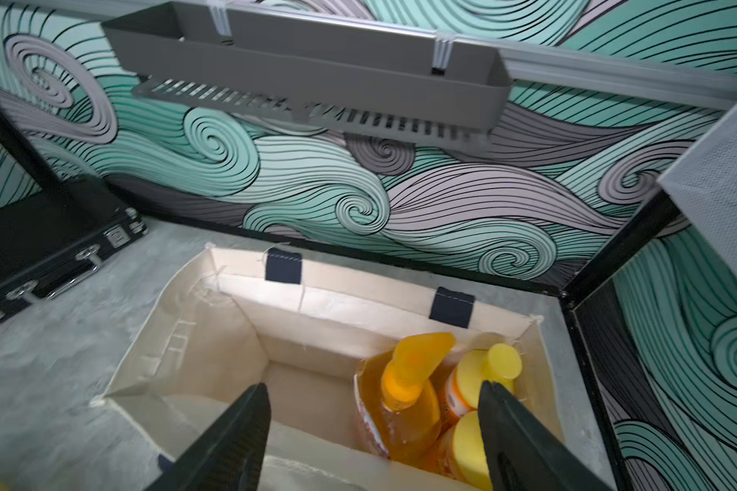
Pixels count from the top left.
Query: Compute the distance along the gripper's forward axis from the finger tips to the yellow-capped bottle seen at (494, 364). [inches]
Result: 4.2
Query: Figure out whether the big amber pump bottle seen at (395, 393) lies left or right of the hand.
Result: right
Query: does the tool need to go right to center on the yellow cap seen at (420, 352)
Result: Yes
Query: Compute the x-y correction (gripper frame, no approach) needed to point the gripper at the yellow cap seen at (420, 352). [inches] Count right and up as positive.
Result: 1.7, -3.7
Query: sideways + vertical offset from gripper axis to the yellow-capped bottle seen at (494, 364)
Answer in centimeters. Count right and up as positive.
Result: 10.6, -10.6
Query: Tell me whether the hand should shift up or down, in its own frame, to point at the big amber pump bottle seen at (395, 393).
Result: down
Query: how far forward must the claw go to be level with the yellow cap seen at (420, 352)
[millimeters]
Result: 108
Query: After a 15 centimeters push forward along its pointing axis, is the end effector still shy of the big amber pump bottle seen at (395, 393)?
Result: No
